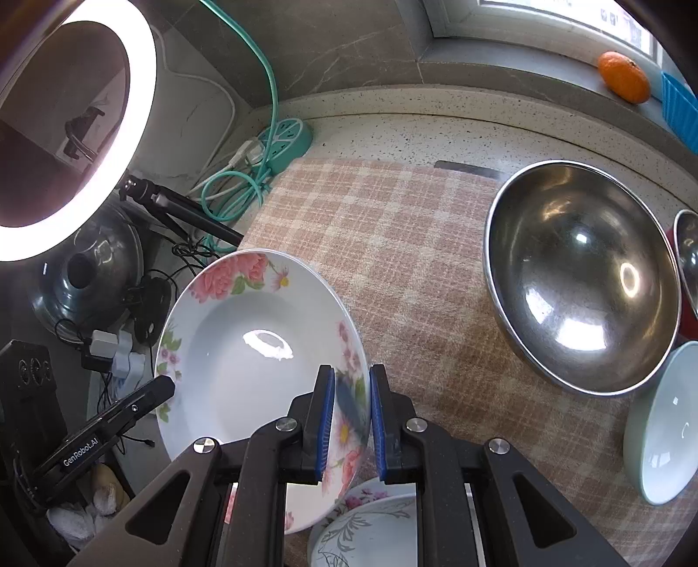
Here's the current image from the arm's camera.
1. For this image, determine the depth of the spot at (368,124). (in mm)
337
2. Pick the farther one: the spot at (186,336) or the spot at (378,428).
spot at (186,336)
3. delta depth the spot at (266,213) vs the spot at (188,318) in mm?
120
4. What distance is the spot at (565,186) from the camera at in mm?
122
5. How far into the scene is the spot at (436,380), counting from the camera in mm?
180
